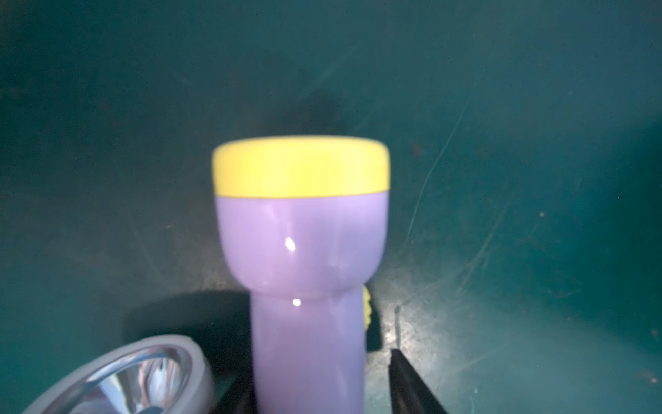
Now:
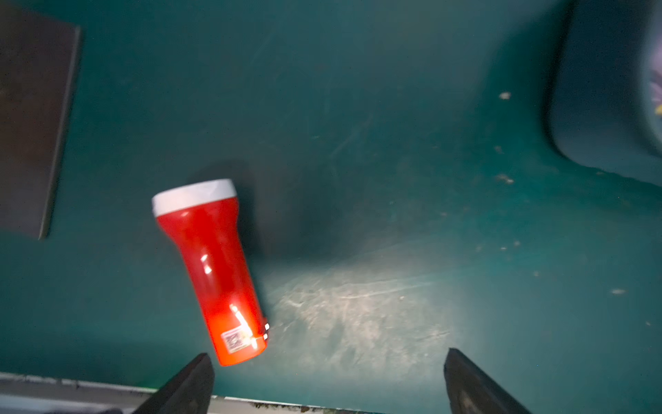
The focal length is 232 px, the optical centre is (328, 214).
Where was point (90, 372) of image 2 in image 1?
out of view
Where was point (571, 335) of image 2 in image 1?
out of view
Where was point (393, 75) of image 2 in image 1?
[535, 198]
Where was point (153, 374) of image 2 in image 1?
out of view
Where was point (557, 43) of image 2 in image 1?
out of view
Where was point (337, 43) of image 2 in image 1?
[451, 119]
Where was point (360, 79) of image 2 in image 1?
[476, 195]
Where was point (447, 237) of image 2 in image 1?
out of view
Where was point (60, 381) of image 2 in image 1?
out of view
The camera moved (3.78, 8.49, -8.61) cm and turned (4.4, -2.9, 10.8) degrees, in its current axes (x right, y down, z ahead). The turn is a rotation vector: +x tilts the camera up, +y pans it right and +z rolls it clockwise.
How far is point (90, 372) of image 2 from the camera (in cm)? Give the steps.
In image 1: out of view, so can't triangulate
Estimated depth ~ 18.4 cm
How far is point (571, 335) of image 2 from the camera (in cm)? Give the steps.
In image 1: out of view, so can't triangulate
Estimated depth ~ 20.4 cm
